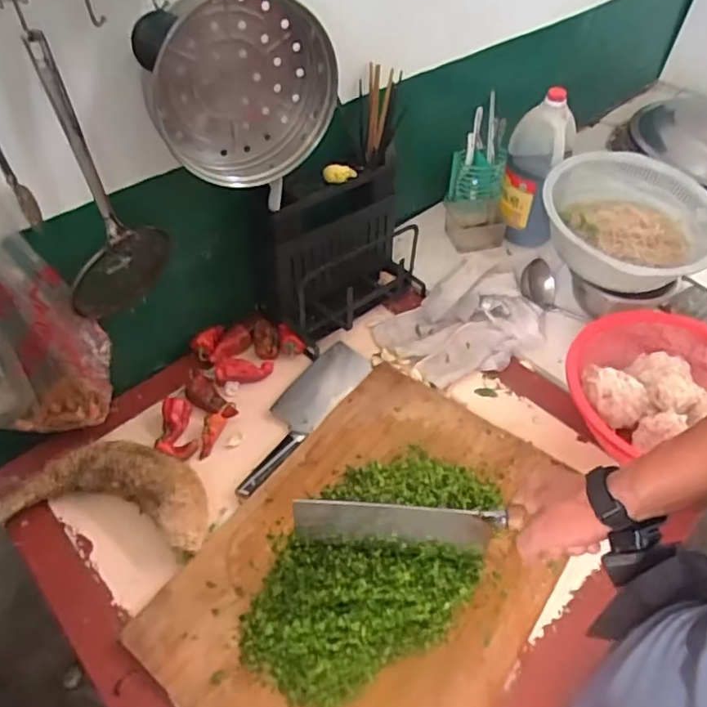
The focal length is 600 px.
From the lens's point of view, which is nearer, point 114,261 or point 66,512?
point 114,261

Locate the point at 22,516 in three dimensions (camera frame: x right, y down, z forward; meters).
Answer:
(-0.435, 0.211, 0.809)

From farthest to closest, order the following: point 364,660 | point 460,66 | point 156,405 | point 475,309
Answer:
point 460,66 > point 475,309 > point 156,405 > point 364,660

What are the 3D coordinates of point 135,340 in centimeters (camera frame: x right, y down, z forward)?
(-36.3, -2.4, 100.1)

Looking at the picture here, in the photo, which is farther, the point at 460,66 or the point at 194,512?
the point at 460,66

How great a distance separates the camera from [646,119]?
154.9cm

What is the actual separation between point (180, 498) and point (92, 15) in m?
0.555

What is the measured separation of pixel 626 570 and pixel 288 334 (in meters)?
0.603

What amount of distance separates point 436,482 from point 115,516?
0.416 m

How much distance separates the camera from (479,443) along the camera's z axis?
851 mm

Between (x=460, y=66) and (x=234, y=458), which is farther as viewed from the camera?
(x=460, y=66)

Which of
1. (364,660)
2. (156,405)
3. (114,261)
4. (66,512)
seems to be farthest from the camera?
(156,405)

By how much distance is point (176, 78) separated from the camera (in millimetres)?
702

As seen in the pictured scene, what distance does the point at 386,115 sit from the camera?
104.2 cm

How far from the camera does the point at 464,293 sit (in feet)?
3.308

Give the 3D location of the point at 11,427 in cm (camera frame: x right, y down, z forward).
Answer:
(-45.1, 9.5, 80.3)

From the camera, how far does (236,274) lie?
3.131 feet

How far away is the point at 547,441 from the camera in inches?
34.87

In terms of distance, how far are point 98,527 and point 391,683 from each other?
0.411m

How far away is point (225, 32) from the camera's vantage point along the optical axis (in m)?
0.711

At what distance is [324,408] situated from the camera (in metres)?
0.917

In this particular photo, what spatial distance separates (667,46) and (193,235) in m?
1.768

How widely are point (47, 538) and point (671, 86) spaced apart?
1.914 metres
